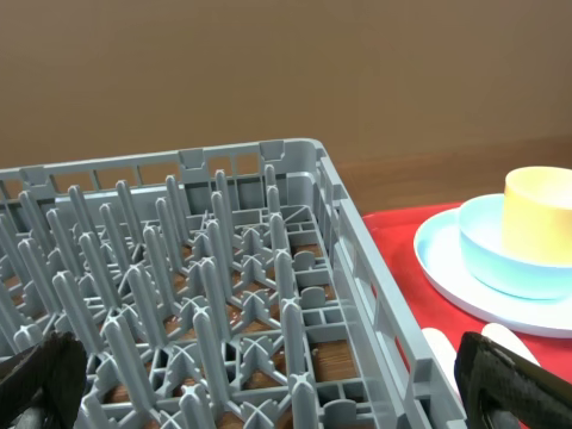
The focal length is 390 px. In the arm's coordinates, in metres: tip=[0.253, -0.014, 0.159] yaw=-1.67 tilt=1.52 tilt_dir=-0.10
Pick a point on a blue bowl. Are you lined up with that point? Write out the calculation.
Blue bowl: pixel (539, 273)
Spot straight below the gripper: below the image
Error right in the image ≈ 0.203 m
Error up in the image ≈ 0.178 m
Image right, in the arm's axes = (cos(yaw), sin(yaw)) = (cos(-1.67), sin(-1.67)) = (-0.099, -0.995)
Image up, in the arm's axes = (-sin(yaw), cos(yaw)) = (0.995, -0.099)
Move = error right × image right + error up × image up = 0.203 × (-0.099, -0.995) + 0.178 × (0.995, -0.099) = (0.157, -0.220) m
Goal = tip + move = (0.253, -0.014) + (0.157, -0.220) = (0.410, -0.234) m
Distance to move = √(0.157² + (-0.220)²) = 0.270 m
Lined up (within 0.02 m)? 0.270 ≥ 0.02, so no
